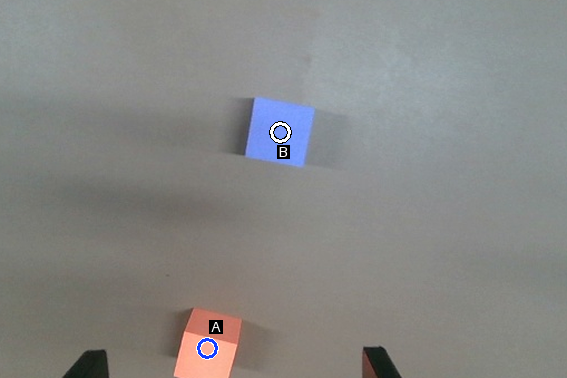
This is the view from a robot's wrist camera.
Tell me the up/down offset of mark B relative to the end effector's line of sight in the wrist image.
Approximately 9.5 cm up.

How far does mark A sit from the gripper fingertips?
About 34.0 cm straight-line.

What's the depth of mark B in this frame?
42.5 cm.

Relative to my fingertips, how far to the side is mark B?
Roughly 2.9 cm to the right for mark B.

